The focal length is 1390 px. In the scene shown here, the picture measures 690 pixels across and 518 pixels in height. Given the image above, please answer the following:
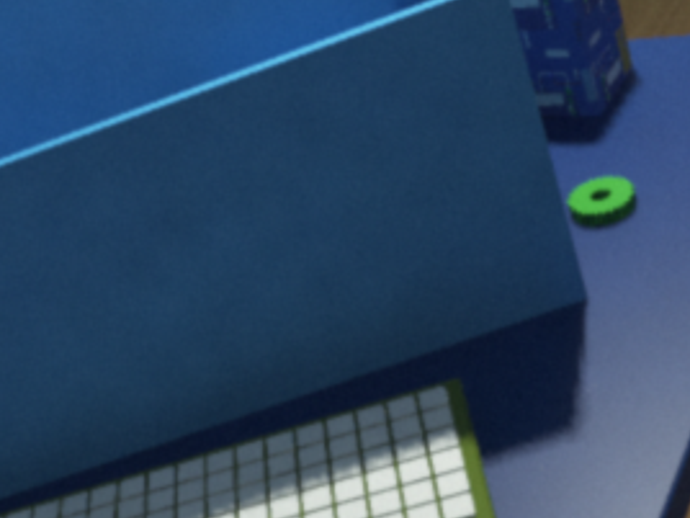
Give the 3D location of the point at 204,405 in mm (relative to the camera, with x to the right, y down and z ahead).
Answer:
(-89, 93, 878)

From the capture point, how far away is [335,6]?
3.851 ft

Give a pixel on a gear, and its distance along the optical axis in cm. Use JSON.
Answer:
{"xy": [603, 202], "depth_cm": 94.0}

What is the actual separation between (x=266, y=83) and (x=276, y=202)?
0.07 meters

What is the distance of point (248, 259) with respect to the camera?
828mm

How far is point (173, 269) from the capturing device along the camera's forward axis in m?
0.82

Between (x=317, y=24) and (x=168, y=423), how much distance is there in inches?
17.09

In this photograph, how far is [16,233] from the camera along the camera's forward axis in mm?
797

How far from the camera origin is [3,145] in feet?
3.91

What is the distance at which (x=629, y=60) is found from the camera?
1.09m

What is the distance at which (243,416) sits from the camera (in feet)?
2.91

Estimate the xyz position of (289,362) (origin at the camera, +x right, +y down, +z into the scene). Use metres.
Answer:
(-0.035, 0.065, 0.871)

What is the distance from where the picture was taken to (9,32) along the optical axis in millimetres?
1142
